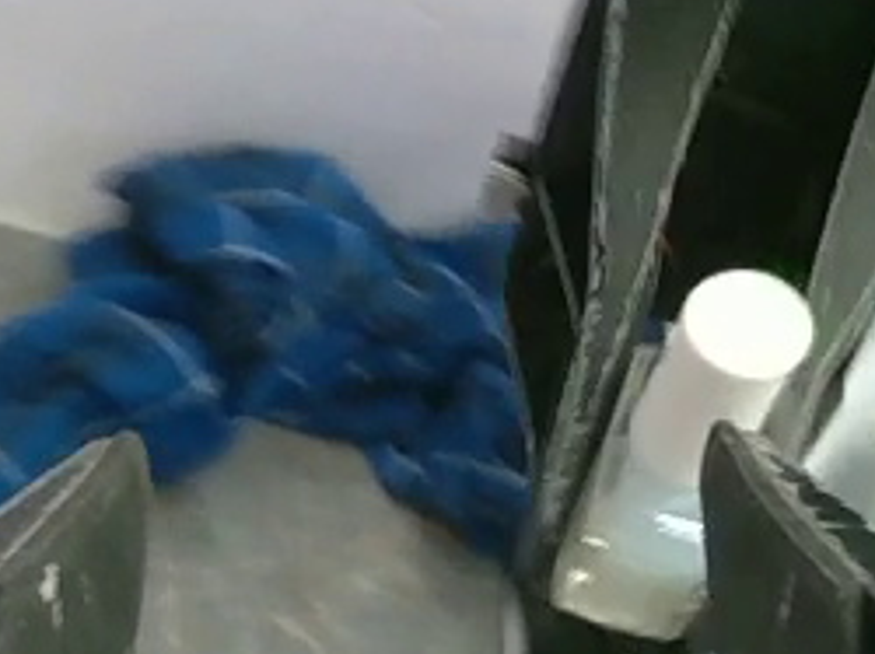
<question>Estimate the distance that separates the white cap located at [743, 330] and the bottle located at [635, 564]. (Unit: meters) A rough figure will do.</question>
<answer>Somewhere around 0.04 meters.</answer>
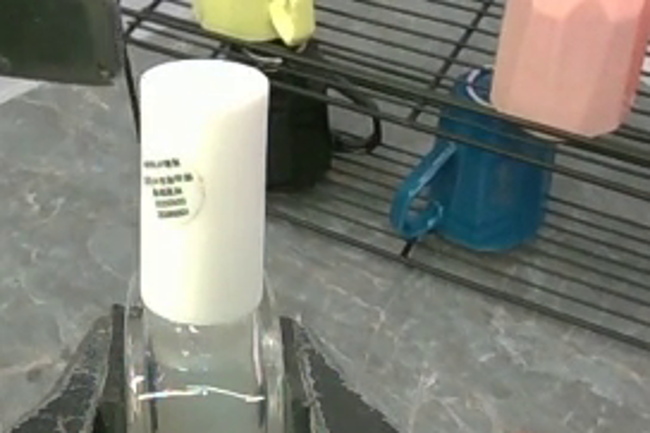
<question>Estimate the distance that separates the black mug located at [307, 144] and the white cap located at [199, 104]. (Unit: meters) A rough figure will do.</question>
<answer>Somewhere around 0.58 meters.</answer>
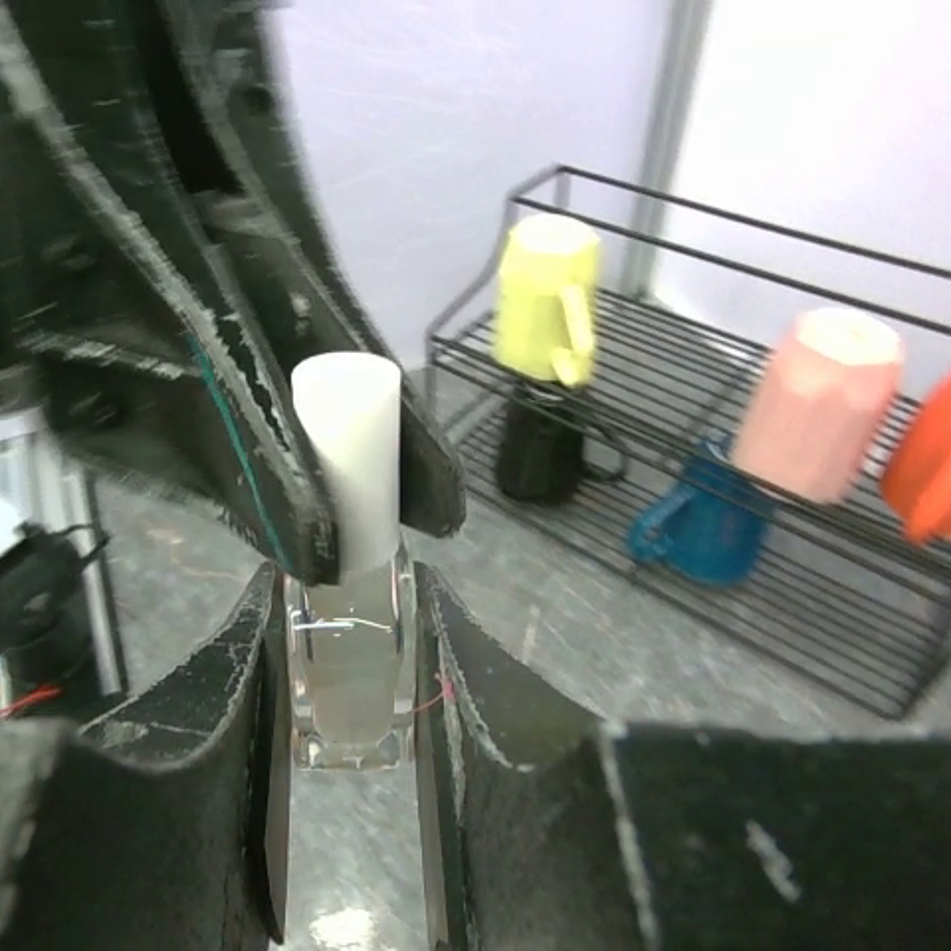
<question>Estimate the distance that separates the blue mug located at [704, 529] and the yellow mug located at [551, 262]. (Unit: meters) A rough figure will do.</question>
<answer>Somewhere around 0.24 meters.</answer>
